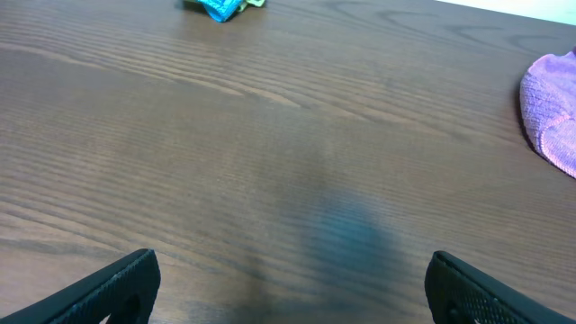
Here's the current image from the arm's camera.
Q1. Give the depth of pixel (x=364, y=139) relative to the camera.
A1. 0.286 meters

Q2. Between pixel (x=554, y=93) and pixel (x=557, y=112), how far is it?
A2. 0.033 meters

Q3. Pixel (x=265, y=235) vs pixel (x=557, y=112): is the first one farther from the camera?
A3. No

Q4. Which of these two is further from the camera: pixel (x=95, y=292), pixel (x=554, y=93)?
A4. Pixel (x=554, y=93)

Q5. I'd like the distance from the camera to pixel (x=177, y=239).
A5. 0.207 meters

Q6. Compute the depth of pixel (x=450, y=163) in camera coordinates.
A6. 0.278 meters

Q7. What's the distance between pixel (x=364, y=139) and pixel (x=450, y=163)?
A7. 0.084 meters

